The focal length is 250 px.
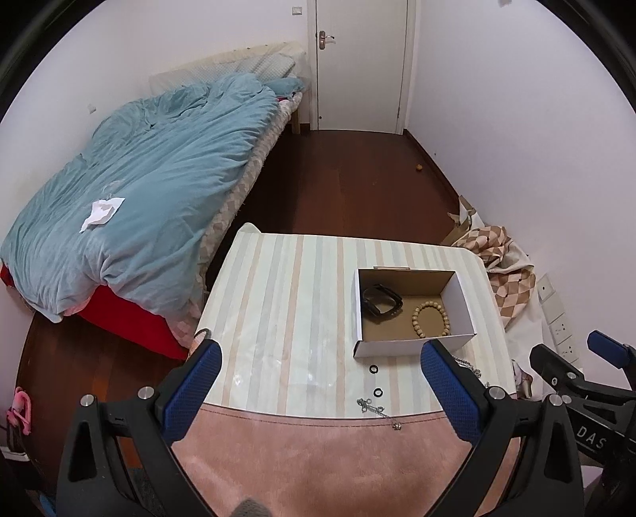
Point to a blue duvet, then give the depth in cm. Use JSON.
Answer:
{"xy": [139, 179], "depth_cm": 41.8}

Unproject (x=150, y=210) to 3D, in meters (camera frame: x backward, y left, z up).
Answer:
(-0.372, 0.321, 0.113)

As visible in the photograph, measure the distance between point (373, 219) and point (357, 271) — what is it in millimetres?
957

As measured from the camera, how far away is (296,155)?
1.752 m

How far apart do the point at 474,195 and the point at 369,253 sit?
105.6cm

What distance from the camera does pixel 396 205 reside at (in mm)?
1342

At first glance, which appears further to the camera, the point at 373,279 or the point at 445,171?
the point at 445,171

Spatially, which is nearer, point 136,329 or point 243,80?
point 136,329

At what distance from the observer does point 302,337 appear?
0.375 metres

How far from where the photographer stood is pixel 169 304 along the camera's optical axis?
387 millimetres

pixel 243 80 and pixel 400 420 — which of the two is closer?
pixel 400 420

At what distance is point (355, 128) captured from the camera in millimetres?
2119

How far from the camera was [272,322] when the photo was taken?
39.1 cm

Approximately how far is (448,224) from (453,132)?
63.0cm

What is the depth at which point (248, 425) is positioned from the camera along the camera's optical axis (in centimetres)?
28.4

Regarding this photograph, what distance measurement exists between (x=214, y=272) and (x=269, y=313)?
0.958 feet

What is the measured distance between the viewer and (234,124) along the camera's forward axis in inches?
27.59

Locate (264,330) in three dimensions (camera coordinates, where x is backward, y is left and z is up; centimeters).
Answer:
(-38.2, 9.0, -9.8)
